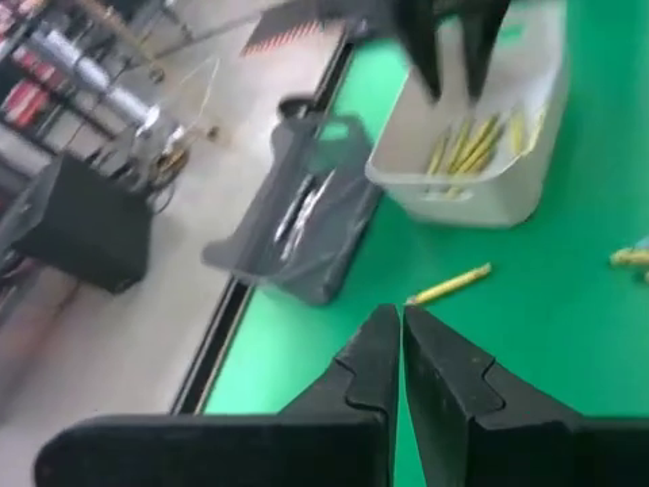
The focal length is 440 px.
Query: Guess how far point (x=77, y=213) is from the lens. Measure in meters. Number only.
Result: 2.261
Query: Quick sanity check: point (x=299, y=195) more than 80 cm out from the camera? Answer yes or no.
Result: No.
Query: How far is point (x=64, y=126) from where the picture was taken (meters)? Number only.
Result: 3.909
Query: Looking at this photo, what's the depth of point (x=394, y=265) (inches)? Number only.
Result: 16.7
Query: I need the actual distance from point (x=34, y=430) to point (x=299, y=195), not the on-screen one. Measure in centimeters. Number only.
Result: 238.5
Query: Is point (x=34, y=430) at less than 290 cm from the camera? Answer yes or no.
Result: Yes.
